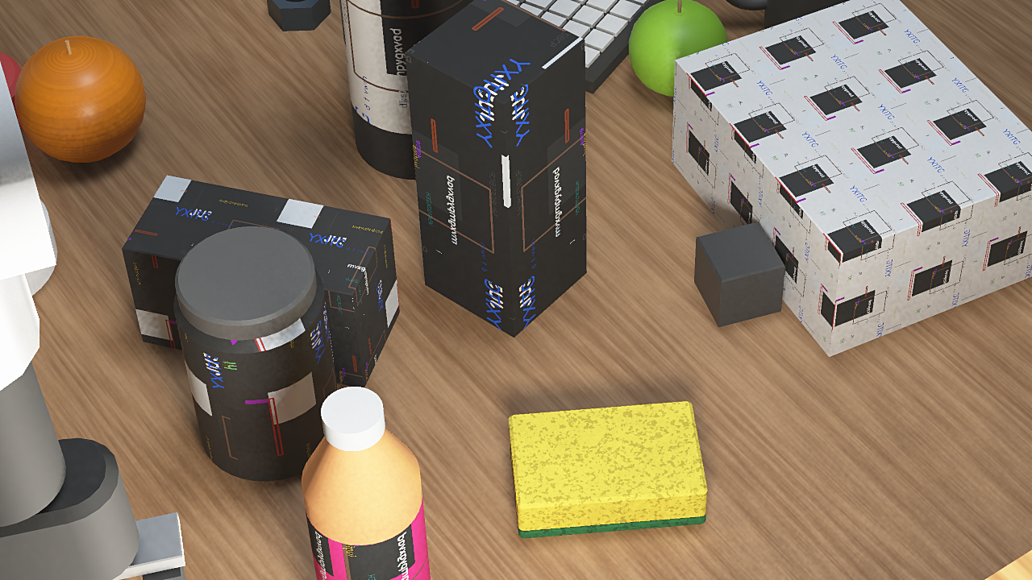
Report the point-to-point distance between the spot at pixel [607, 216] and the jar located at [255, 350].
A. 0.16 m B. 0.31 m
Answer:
B
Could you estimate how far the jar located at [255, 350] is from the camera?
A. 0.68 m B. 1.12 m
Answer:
B
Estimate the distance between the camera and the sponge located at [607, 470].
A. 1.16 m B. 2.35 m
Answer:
A
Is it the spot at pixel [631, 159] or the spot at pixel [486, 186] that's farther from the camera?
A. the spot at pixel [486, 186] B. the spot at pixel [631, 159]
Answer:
B
